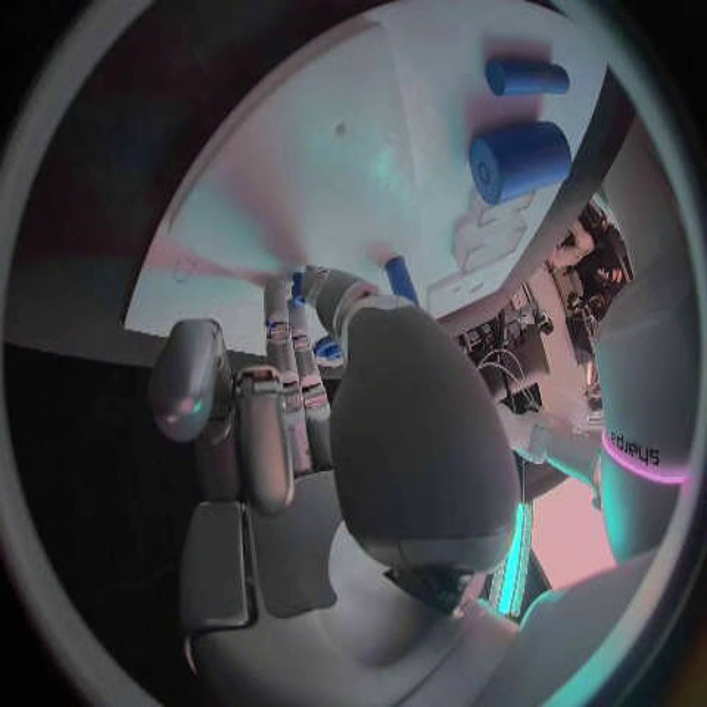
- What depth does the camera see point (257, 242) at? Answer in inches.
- The depth is 3.6 in.
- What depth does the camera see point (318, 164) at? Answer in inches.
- The depth is 2.8 in.
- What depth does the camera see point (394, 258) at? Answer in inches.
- The depth is 5.7 in.
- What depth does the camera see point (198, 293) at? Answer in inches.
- The depth is 4.7 in.
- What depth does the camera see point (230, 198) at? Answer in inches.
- The depth is 2.6 in.
